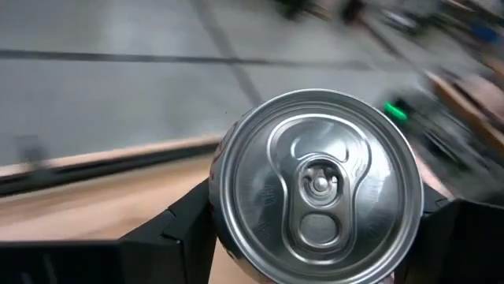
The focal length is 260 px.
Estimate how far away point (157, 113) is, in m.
1.595
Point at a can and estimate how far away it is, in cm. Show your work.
Pixel: (317, 192)
Endpoints: (209, 186), (421, 186)
Apparent span = 421 - 209 = 212 px
Real span ~ 6.5 cm
Depth = focal length * real span / apparent span = 260 * 6.5 / 212 = 8.0 cm
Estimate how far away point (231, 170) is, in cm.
7.9
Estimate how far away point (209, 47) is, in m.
2.265
